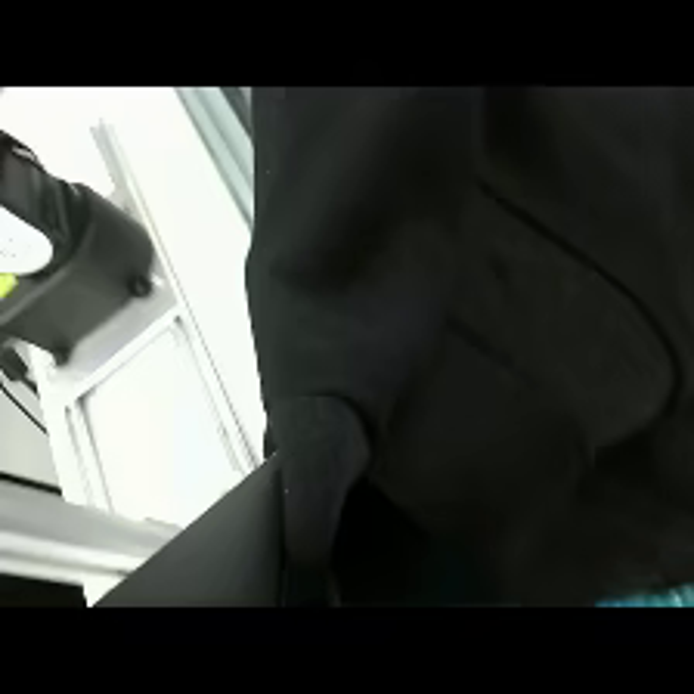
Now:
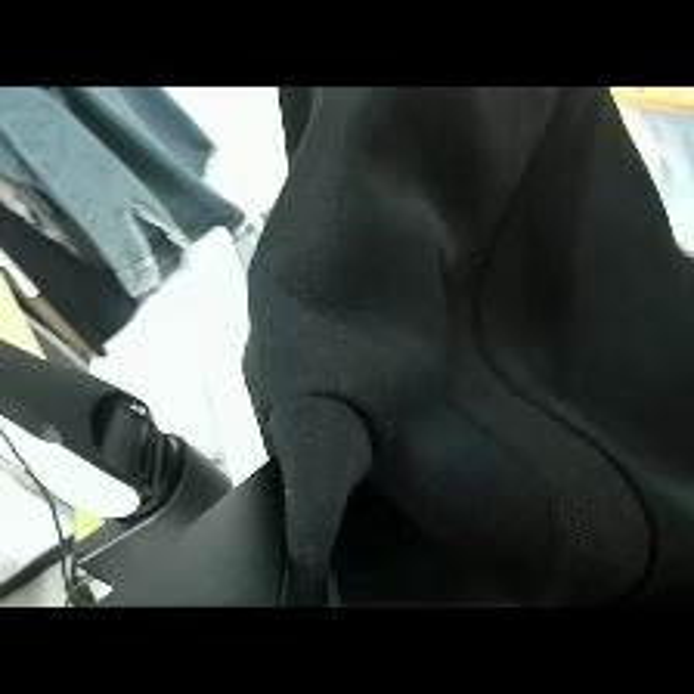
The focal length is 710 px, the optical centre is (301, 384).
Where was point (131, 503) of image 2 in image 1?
[45, 253]
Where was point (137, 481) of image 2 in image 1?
[46, 233]
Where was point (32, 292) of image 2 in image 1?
out of view
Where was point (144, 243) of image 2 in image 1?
out of view
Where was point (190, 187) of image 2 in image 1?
out of view
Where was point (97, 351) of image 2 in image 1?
out of view
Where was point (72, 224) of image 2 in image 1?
out of view
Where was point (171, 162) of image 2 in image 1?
out of view
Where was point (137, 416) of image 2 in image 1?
[33, 164]
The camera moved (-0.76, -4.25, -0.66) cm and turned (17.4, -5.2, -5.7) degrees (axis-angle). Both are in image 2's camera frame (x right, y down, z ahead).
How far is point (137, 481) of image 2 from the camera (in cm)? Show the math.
Same point in image 1: (46, 233)
Lens distortion: small
Without the rotation = (46, 233) rotated by (-17.4, 5.2, 5.7) degrees = (126, 432)
Disparity in y = 432 - 481 = -49 px
Pixels from centre = 432 - 384 = 48 px
Depth = (focal length · move down - pixels from centre · move ahead) / disparity = (710 · (-4.25) - 48 · (-0.66)) / (-49) = (-3017.5 - (-31.68)) / (-49) = -2985.82 / (-49) = 60.9 cm
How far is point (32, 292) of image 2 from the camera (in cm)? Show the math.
Same point in image 1: out of view, so can't triangulate
Estimated depth ≈ 104.3 cm
